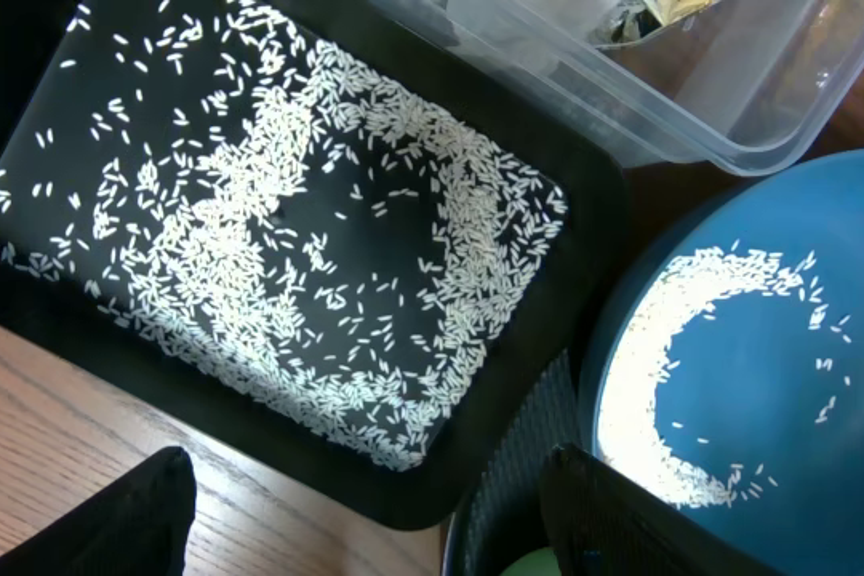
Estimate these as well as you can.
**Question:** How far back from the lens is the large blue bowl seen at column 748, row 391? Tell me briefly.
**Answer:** 267 millimetres.

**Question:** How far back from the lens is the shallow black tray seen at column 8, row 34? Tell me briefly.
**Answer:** 218 millimetres.

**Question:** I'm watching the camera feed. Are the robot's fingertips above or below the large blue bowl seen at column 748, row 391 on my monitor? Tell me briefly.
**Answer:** The robot's fingertips appear below the large blue bowl seen at column 748, row 391 in the frame.

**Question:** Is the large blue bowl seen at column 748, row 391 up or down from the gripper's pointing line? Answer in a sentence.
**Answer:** The gripper should go down.

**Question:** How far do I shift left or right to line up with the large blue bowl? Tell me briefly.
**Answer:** 196 millimetres to the right.

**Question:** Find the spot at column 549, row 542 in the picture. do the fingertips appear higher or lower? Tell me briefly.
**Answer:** In the picture, the fingertips appear higher than the spot at column 549, row 542.

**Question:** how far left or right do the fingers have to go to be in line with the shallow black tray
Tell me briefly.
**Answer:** Looks like 154 millimetres to the left.

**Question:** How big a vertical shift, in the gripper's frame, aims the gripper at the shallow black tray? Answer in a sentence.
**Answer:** Shift 73 millimetres up to line up.

